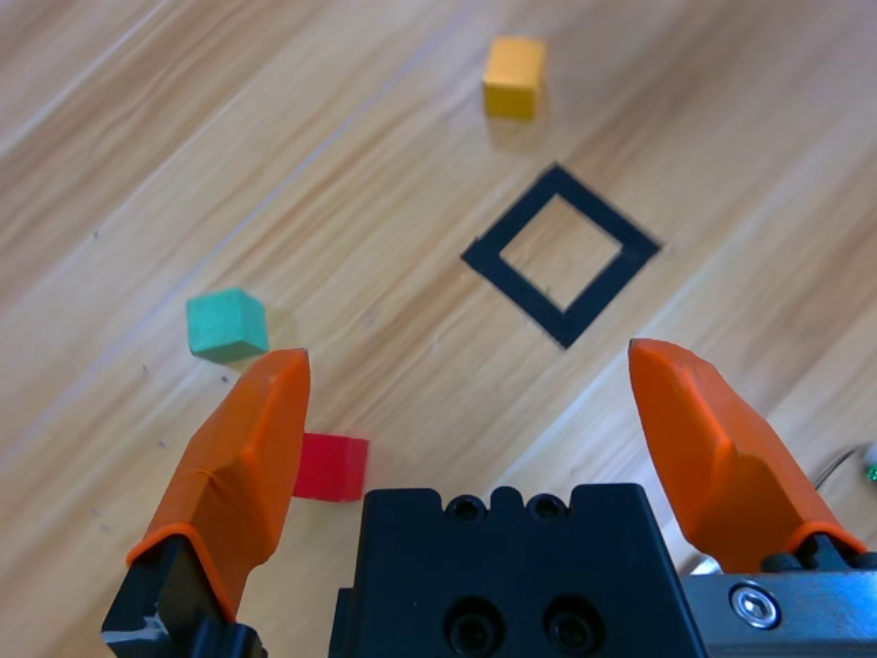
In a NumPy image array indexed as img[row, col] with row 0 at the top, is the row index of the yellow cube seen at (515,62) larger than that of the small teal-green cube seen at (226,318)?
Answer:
No
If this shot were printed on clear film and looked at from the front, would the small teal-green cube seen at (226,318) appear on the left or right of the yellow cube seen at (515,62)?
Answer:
Left
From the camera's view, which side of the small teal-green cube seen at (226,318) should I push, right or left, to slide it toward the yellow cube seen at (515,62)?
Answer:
Left
